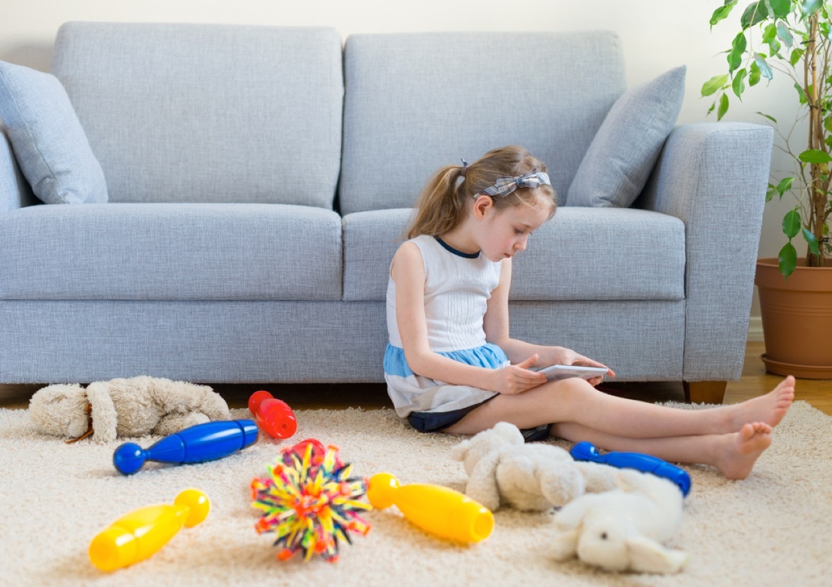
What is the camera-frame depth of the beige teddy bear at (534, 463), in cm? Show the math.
Edge pixels: (477, 433), (609, 489)
Physical size across the view ≈ 20.3 cm
Apparent size = √((609 − 477)² + (489 − 433)²) = 143 px
Focal length ≈ 800 px
Distance from the camera = focal length × physical size / apparent size = 800 × 20.3 / 143 = 113.6 cm
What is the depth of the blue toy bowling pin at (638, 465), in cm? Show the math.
Edge pixels: (575, 445), (691, 484)
Physical size across the view ≈ 18.8 cm
Apparent size = √((691 − 575)² + (484 − 445)²) = 122 px
Distance from the camera = focal length × physical size / apparent size = 800 × 18.8 / 122 = 123.3 cm
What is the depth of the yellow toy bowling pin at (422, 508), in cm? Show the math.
Edge pixels: (367, 487), (492, 529)
Physical size across the view ≈ 17.1 cm
Apparent size = √((492 − 367)² + (529 − 487)²) = 132 px
Distance from the camera = focal length × physical size / apparent size = 800 × 17.1 / 132 = 103.6 cm
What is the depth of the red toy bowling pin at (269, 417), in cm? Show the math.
Edge pixels: (252, 394), (293, 435)
Physical size across the view ≈ 11.1 cm
Apparent size = √((293 − 252)² + (435 − 394)²) = 58 px
Distance from the camera = focal length × physical size / apparent size = 800 × 11.1 / 58 = 153.1 cm
